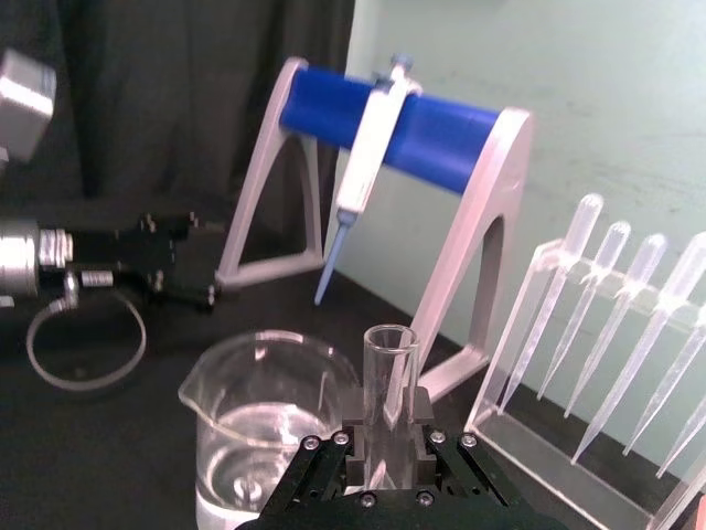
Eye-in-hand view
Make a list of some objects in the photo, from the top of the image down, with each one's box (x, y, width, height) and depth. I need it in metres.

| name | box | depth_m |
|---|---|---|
| plastic transfer pipette | [314, 55, 107, 251] | 0.368 |
| blue and white pipette stand | [215, 57, 319, 345] | 0.333 |
| plastic transfer pipette | [499, 194, 104, 220] | 0.309 |
| white micropipette | [536, 221, 95, 179] | 0.304 |
| plastic transfer pipette | [573, 232, 133, 231] | 0.271 |
| plastic transfer pipette | [564, 234, 102, 183] | 0.285 |
| clear acrylic rack | [466, 234, 240, 296] | 0.442 |
| plastic transfer pipette | [623, 305, 83, 150] | 0.281 |
| glass beaker | [179, 330, 178, 200] | 0.289 |

